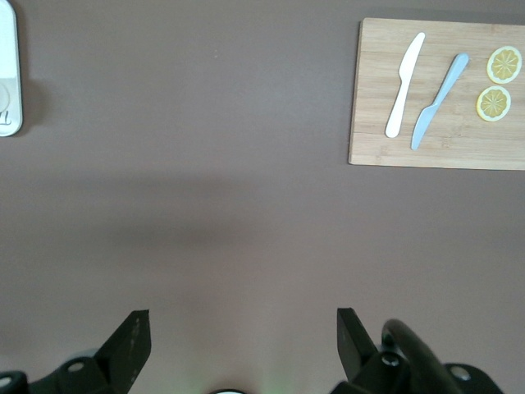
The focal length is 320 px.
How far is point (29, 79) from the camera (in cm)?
52.4
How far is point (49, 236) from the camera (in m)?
0.58
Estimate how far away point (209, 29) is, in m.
0.52
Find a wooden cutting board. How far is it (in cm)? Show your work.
Position in the image: (460, 139)
Edge pixels: (436, 166), (442, 22)
Size in the image = √((442 - 436)² + (166 - 22)²) = 144 px
True size ≈ 23.9 cm
Depth = focal length × true size / size in the image = 320 × 23.9 / 144 = 53.1 cm
